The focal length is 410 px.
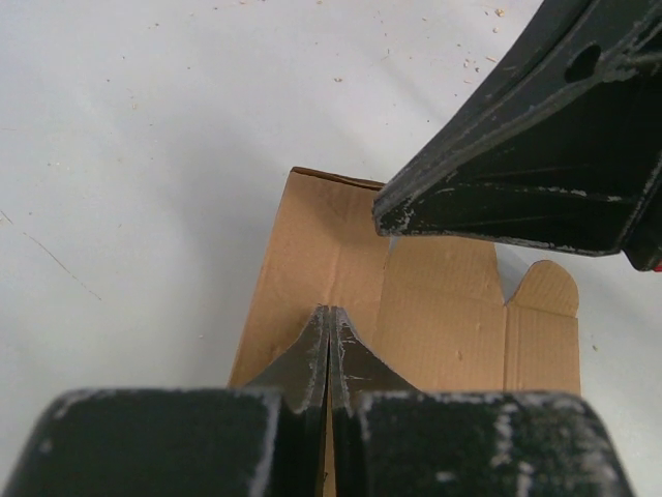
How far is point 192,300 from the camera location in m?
0.231

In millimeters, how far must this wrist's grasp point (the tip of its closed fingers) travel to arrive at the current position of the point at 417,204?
48

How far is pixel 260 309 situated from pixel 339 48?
25.9 cm

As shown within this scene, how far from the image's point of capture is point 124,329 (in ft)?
0.720

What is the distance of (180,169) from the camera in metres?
0.260

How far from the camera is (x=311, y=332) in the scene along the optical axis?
0.112 m

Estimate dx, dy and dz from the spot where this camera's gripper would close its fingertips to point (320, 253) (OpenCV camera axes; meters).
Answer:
(-0.003, -0.018, 0.004)

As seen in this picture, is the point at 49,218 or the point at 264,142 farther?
the point at 264,142

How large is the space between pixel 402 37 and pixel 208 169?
206 millimetres

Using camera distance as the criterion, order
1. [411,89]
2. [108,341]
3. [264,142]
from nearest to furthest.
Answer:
1. [108,341]
2. [264,142]
3. [411,89]

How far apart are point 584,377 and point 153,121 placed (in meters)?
0.331

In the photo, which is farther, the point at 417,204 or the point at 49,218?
the point at 49,218

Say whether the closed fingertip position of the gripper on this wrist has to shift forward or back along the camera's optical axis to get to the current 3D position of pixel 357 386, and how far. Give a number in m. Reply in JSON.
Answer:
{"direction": "back", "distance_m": 0.073}

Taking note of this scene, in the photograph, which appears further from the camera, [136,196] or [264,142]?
[264,142]

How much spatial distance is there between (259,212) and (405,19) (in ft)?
0.756

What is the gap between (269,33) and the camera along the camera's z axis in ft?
1.033

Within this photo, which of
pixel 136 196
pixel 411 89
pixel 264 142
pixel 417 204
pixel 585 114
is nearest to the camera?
pixel 585 114

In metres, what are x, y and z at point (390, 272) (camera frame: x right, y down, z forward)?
(0.036, 0.011, 0.255)

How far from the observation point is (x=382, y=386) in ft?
0.249

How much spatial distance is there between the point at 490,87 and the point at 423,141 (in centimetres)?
19.8

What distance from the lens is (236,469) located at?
0.095 feet

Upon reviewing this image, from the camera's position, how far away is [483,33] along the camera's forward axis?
0.358 meters

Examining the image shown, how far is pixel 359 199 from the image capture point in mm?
167

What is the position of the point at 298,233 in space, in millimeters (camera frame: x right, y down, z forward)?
(-14, -8, 156)

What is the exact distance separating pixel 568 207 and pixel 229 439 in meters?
0.134

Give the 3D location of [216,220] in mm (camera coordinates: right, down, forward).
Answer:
(-73, -22, 251)

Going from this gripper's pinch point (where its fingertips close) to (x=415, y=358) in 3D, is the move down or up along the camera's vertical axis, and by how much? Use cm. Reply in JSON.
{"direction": "down", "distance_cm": 4.4}
